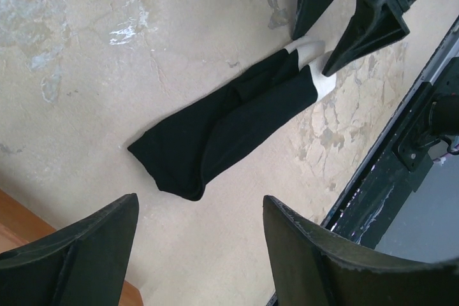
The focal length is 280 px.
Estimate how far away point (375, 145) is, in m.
0.426
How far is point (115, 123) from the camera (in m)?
0.259
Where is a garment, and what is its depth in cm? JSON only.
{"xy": [203, 138], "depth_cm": 29.2}
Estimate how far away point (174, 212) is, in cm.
30.2
